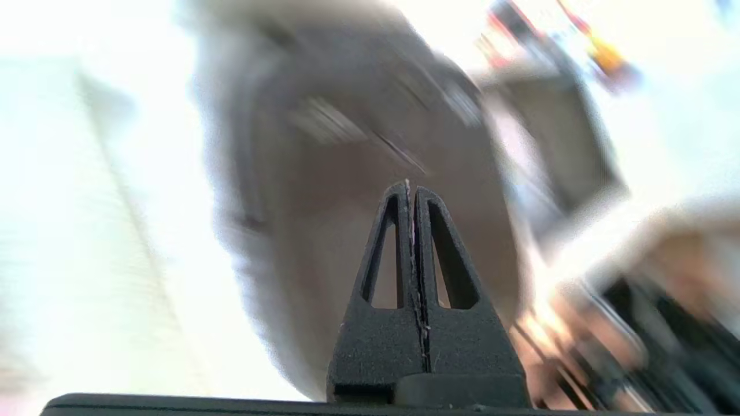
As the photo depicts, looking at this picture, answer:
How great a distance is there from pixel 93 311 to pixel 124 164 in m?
0.15

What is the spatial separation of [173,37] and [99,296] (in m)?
0.27

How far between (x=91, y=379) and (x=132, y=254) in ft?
0.38

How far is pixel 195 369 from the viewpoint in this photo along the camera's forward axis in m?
0.39

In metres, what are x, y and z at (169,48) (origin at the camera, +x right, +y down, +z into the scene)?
(-0.214, -0.178, 0.402)

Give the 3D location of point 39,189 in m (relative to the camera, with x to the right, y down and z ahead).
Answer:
(-0.311, -0.024, 0.355)

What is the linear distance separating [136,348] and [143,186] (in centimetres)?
16.3

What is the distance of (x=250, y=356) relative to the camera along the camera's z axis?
409mm

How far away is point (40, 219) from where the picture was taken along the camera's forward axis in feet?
1.15

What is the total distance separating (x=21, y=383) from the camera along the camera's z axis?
316 millimetres

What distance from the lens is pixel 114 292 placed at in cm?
36.7

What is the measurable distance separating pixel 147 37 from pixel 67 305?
0.28m

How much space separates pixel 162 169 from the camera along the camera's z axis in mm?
403

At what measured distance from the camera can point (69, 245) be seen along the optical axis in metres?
0.36

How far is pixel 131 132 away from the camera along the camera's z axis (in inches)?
15.73

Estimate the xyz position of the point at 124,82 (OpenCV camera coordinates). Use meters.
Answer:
(-0.260, -0.140, 0.398)

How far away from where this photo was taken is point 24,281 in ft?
1.09

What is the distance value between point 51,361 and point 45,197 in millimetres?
150
